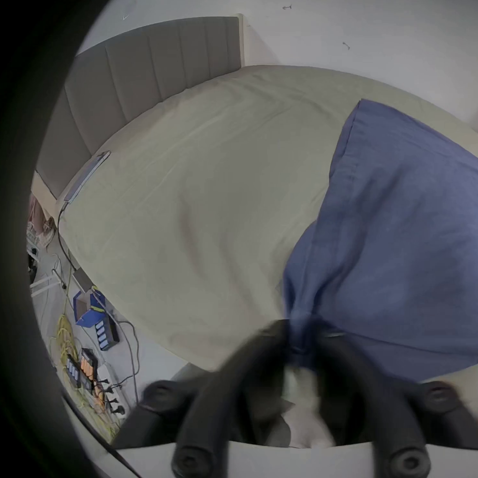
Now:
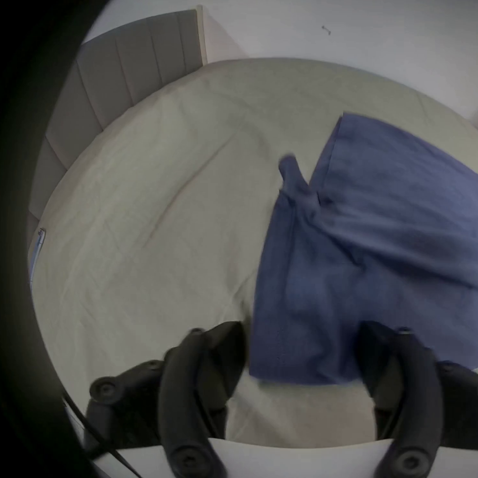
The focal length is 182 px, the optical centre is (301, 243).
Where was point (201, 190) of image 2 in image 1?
[292, 120]
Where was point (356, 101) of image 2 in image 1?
[372, 99]
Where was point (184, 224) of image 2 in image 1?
[286, 129]
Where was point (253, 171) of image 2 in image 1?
[320, 117]
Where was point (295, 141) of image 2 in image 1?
[339, 111]
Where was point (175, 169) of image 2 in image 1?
[268, 112]
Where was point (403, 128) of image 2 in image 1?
[404, 116]
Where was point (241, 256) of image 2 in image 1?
[324, 140]
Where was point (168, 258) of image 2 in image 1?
[278, 137]
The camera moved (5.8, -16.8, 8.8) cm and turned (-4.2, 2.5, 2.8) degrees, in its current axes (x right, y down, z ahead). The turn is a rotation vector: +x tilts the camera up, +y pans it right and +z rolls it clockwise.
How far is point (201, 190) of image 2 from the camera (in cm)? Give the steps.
In image 1: (292, 120)
Lens distortion: too large to triangulate
Estimated depth: about 15.0 cm
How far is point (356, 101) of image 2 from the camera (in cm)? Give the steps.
In image 1: (372, 99)
Lens distortion: too large to triangulate
Estimated depth: about 28.2 cm
